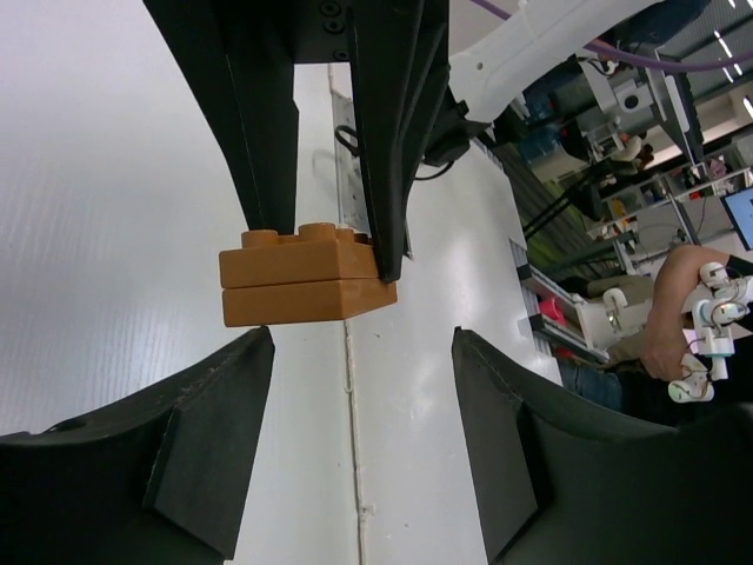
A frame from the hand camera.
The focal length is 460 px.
How far is the brown lego at (314, 276) from the end of the gripper fingers? [millimeters] A rough figure will do.
Answer: 45 millimetres
